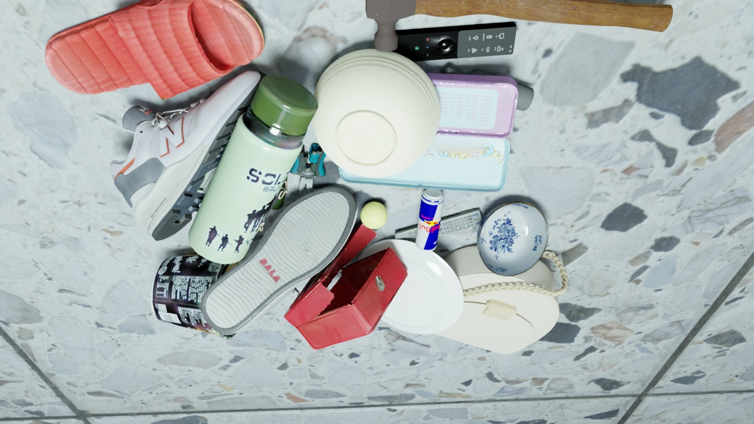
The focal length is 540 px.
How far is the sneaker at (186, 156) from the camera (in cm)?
64.1
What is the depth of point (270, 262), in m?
0.735
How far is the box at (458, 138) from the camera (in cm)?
65.8
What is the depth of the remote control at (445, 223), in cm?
83.6
